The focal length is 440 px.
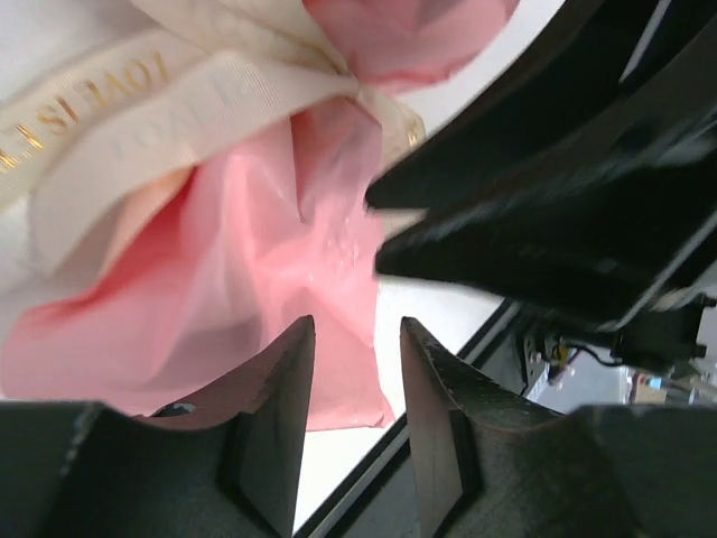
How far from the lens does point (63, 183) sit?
0.485 ft

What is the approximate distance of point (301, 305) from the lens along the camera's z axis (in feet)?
0.586

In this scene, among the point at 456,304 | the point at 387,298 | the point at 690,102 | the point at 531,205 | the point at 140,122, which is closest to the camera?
the point at 690,102

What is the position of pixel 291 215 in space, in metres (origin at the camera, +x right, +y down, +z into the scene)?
(-0.023, -0.024, 0.162)

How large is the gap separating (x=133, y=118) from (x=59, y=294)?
7.3cm

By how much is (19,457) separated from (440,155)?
13.9cm

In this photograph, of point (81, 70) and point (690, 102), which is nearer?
point (690, 102)

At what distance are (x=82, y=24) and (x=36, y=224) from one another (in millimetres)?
73

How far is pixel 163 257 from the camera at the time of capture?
0.148m

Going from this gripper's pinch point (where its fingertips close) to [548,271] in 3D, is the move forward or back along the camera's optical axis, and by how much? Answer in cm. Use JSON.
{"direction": "back", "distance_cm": 2.0}

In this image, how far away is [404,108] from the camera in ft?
0.758

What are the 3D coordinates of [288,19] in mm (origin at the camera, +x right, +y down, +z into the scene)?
(-22, -87, 143)

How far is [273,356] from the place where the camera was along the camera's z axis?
0.351ft

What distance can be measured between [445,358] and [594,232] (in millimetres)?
55

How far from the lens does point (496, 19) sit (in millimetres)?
179

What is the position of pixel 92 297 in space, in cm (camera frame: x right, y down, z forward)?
(-8.5, 0.5, 14.2)

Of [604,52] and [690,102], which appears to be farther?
[604,52]

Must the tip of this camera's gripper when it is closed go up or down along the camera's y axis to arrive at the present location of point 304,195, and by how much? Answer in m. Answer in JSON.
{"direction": "up", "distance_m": 0.050}

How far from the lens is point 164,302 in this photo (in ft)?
0.454

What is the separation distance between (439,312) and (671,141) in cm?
26.0

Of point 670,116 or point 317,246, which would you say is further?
point 317,246

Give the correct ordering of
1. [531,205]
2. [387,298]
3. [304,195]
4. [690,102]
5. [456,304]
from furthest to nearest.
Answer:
[456,304]
[387,298]
[304,195]
[531,205]
[690,102]

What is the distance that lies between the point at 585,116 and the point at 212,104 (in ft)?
0.380

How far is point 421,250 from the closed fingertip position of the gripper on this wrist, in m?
0.038

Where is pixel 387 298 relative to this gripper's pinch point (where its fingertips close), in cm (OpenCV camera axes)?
(2.3, -0.6, 14.8)

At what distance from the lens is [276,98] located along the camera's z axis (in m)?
0.140

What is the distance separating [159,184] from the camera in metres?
0.142
